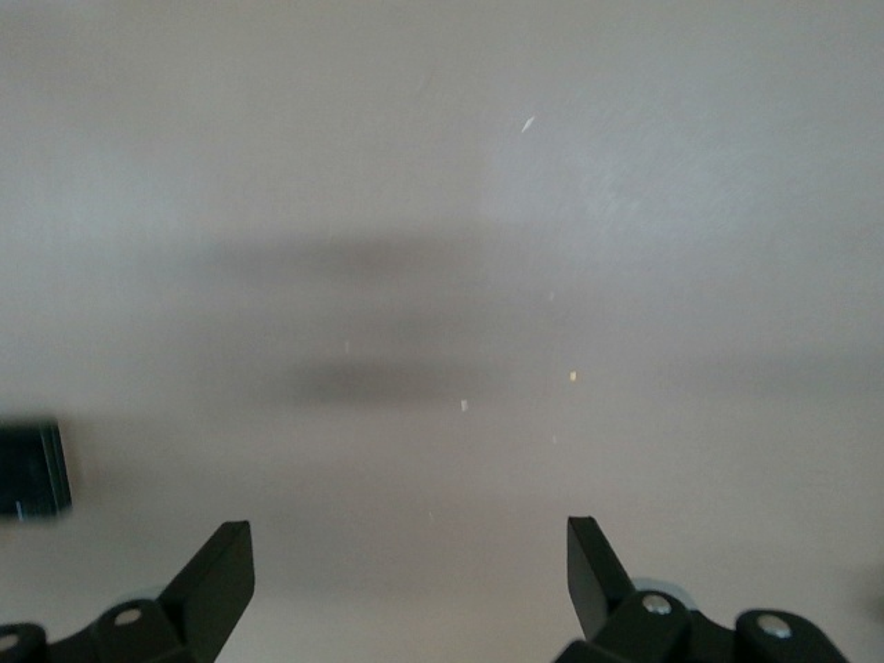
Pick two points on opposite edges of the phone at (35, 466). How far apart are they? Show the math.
Real span: about 8.4 cm
Edge pixels: (35, 421), (35, 520)
Apparent span = 520 - 421 = 99 px
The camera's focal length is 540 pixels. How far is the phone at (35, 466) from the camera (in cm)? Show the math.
Distance = focal length * real span / apparent span = 540 * 8.4 / 99 = 45.8 cm
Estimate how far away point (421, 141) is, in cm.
36.3
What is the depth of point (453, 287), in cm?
38.2
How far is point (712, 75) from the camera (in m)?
0.337
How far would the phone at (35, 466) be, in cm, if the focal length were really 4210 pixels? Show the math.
Distance = focal length * real span / apparent span = 4210 * 8.4 / 99 = 357.2 cm
